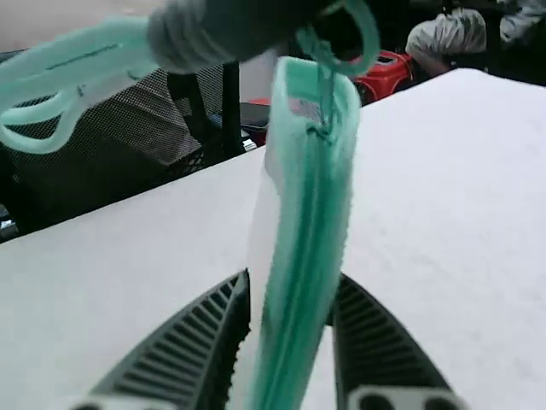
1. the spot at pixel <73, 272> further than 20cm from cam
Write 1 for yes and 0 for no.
1
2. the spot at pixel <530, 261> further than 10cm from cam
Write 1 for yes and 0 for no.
1
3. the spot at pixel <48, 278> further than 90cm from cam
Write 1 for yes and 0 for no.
0
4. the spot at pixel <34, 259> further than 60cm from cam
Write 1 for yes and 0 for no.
0
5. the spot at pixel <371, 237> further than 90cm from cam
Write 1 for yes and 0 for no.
0
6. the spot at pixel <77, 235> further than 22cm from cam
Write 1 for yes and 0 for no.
1
